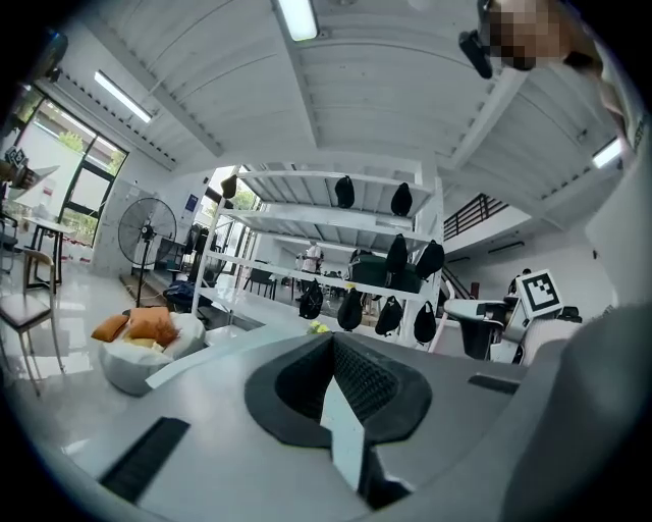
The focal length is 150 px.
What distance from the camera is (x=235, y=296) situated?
4.591 feet

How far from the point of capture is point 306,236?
67.53 inches

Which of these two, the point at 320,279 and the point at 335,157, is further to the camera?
the point at 335,157

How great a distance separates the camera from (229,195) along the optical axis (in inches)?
51.22

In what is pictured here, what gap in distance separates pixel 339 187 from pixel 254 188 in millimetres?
1156

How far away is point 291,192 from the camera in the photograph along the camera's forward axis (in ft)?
5.248

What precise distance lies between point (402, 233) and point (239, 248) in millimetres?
6471

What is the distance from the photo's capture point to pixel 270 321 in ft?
3.301

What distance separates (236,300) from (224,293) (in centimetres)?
22.9

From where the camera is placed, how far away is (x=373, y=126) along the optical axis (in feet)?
5.005

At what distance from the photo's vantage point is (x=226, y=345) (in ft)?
1.717

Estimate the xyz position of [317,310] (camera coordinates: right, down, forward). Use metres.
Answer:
(-0.069, 0.336, 0.974)

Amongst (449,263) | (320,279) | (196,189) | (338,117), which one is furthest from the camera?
(449,263)

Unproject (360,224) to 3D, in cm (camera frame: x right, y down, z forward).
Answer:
(22.9, -24.4, 106.4)

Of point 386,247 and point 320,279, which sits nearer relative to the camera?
point 320,279

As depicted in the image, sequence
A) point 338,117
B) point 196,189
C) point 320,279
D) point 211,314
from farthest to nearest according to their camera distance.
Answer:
point 196,189, point 211,314, point 338,117, point 320,279

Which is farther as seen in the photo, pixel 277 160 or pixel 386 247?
pixel 277 160

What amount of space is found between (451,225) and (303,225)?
583.9cm

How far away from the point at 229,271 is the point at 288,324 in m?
6.027

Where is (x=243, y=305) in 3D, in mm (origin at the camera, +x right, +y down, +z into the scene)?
(-718, 397, 1194)

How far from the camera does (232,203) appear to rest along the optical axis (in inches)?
204.19

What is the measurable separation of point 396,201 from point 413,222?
29.15 inches

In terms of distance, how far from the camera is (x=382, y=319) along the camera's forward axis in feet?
2.823
